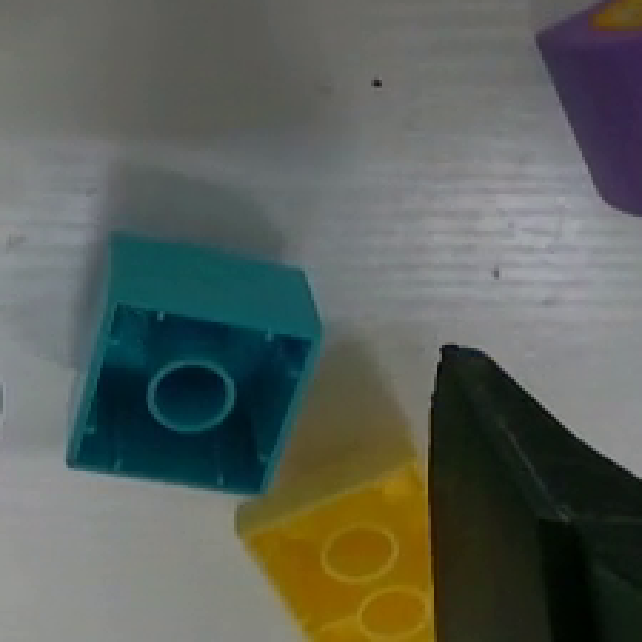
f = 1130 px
### Is the small teal square brick seen at (206, 335)'s width under 55mm? (Y/N)
Y

### If I'm looking through this camera, how far away is the small teal square brick seen at (206, 335)? (in mm) No need to be exact. Tell me briefly.
About 166mm.

### Guess how far the yellow brick seen at (340, 540) is from the lens. (in mm) No need to be exact. Tell me briefly.
About 182mm from the camera.

